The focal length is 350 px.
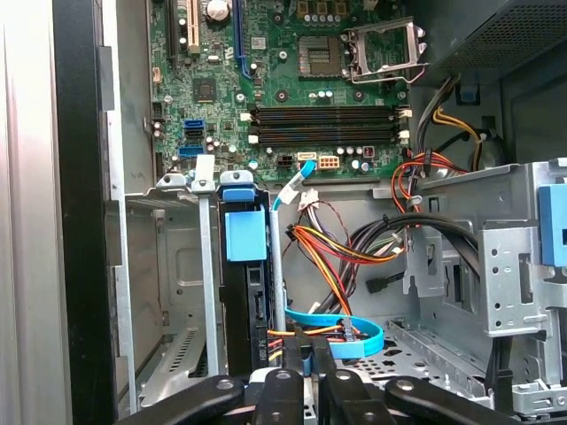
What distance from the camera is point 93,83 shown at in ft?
0.539

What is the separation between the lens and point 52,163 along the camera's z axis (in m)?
0.329

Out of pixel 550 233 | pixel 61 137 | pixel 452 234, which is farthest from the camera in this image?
pixel 452 234

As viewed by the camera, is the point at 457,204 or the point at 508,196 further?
the point at 457,204

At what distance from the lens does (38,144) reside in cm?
32.7

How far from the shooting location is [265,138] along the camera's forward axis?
32.4 centimetres

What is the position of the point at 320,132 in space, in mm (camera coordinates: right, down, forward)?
(35, -80, 332)

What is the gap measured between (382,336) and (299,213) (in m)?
0.179

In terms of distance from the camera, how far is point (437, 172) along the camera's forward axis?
1.021 ft

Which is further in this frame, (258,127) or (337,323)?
(258,127)

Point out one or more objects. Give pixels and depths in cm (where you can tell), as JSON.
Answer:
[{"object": "disk", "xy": [245, 305], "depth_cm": 19.1}, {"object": "thin blue cable", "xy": [364, 343]}]

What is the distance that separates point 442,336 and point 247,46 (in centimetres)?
32.2

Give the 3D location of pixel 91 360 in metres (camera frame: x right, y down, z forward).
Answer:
(-0.090, 0.067, 0.162)

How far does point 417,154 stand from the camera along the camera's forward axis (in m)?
0.335

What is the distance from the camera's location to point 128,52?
0.264 metres

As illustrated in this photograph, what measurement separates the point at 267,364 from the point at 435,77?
0.305 metres

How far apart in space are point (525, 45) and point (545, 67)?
0.142ft

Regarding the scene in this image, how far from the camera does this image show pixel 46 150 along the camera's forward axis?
1.076ft
